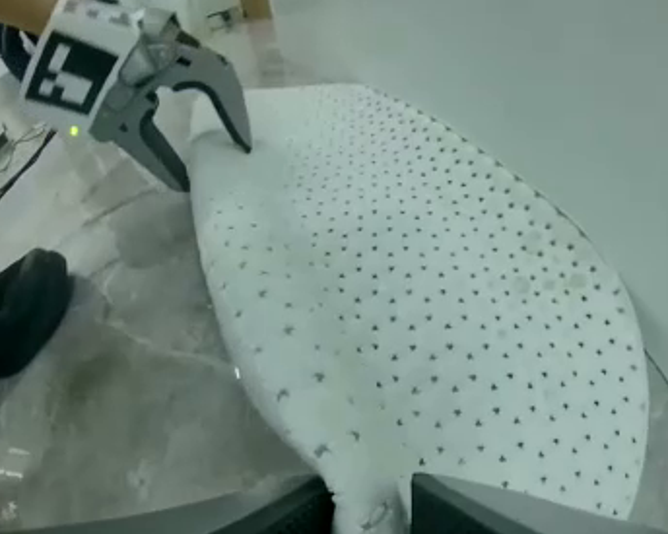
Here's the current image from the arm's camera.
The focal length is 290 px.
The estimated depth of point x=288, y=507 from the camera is 7 centimeters.
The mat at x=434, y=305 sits 16 centimeters from the camera.
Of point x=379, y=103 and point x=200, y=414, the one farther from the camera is point x=379, y=103.
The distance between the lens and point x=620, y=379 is 12 centimeters.
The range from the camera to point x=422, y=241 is 20 centimeters.
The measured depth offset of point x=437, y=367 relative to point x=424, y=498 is 7 centimeters.
